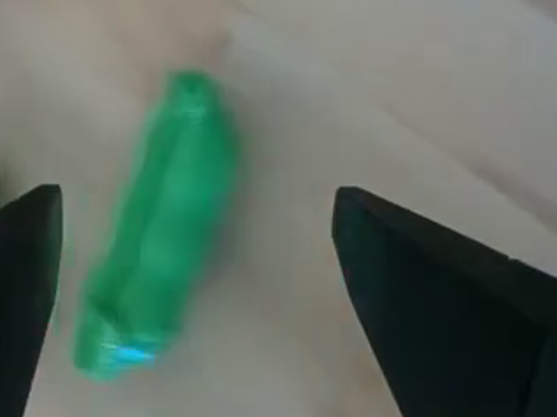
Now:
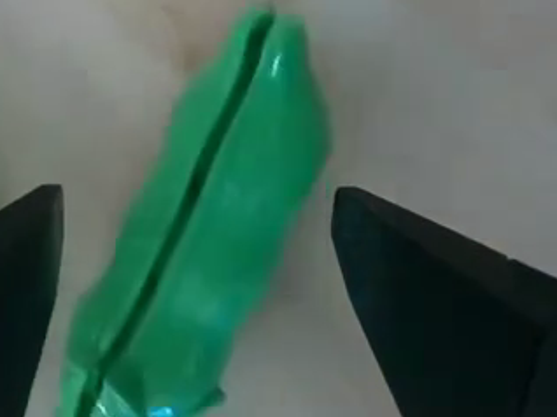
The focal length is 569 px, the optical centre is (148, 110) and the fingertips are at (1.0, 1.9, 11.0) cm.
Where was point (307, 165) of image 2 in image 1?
[230, 172]
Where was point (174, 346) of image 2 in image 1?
[151, 295]
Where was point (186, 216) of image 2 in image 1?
[153, 208]
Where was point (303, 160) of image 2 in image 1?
[227, 169]
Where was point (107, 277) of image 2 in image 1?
[113, 248]
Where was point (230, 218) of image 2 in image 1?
[182, 209]
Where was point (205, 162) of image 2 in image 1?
[161, 172]
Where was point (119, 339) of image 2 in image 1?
[115, 290]
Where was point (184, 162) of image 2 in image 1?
[149, 171]
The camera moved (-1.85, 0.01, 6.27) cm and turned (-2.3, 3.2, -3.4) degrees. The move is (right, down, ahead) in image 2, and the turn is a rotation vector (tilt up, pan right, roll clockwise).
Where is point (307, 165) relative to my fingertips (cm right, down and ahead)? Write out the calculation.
In image 1: (230, 172)
Lens distortion: small
Corrected for the turn = (230, 172) rotated by (2.3, -3.2, 3.4) degrees = (194, 152)
Shift in x = 194 - 307 = -113 px
Pixels from centre = 194 - 148 = 46 px
Depth = (focal length * move right - pixels from centre * move ahead) / shift = (569 * (-1.85) - 46 * 6.27) / (-113) = (-1052.65 - 288.42) / (-113) = -1341.07 / (-113) = 11.9 cm
Right of the camera = (x - centre x) * depth / focal length = (307 - 148) * 11.9 / 569 = 3.3 cm
Down from the camera = (y - centre y) * depth / focal length = (165 - 110) * 11.9 / 569 = 1.2 cm
Offset = (right, down, depth) - fingertips = (3.3, 1.2, 11.9) - (1.0, 1.9, 11.0) = (2.3, -0.7, 0.9) cm
Between the fingers? maybe
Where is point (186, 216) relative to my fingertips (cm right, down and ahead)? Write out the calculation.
In image 1: (153, 208)
Lens distortion: small
Corrected for the turn = (153, 208) rotated by (2.3, -3.2, 3.4) degrees = (116, 184)
Shift in x = 116 - 186 = -70 px
Pixels from centre = 116 - 148 = -32 px
Depth = (focal length * move right - pixels from centre * move ahead) / shift = (569 * (-1.85) - (-32) * 6.27) / (-70) = (-1052.65 - (-200.64)) / (-70) = -852.01 / (-70) = 12.2 cm
Right of the camera = (x - centre x) * depth / focal length = (186 - 148) * 12.2 / 569 = 0.8 cm
Down from the camera = (y - centre y) * depth / focal length = (216 - 110) * 12.2 / 569 = 2.3 cm
Offset = (right, down, depth) - fingertips = (0.8, 2.3, 12.2) - (1.0, 1.9, 11.0) = (-0.2, 0.4, 1.2) cm
Between the fingers? maybe
